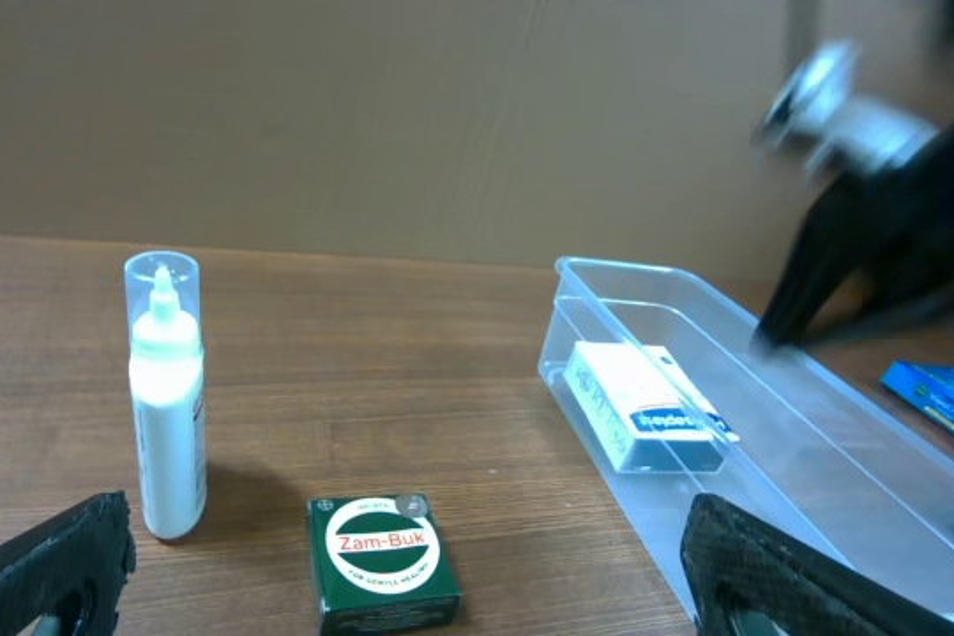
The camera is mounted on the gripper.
Tell me how the hand must move, in its own frame, to be at the small green Zam-Buk box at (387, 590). Roughly is fine. Spell it out. -> Left: one centimetre, down: fifteen centimetres and forward: eleven centimetres
How far into the scene is the container at (831, 470), counting from the camera? Roughly is fine. Spell it out. -> Thirty-five centimetres
Find the left/right offset of the container at (831, 470) relative to the tips of the gripper. Roughly is fine. Spell it out. -> Right: twenty-six centimetres
